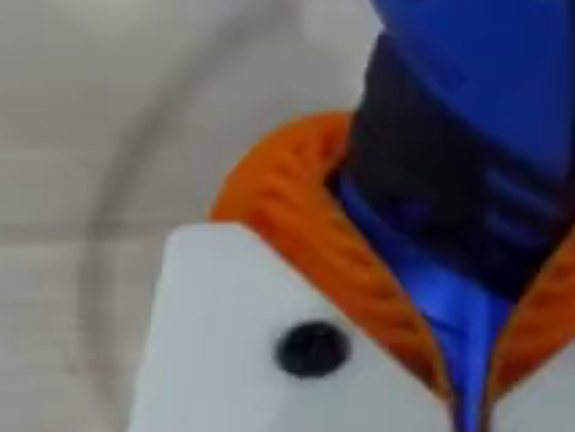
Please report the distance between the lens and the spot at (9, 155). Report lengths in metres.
0.356
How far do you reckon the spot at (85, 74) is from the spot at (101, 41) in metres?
0.012
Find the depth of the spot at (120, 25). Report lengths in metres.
0.347
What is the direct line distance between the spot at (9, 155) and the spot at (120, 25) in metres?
0.058
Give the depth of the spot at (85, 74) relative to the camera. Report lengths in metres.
0.350
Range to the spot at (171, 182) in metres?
0.357
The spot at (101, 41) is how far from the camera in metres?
0.348
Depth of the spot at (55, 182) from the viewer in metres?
0.357
